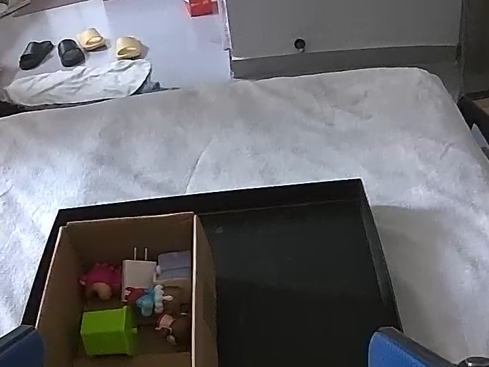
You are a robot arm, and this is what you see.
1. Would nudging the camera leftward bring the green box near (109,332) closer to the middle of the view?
yes
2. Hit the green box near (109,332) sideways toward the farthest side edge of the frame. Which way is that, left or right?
right
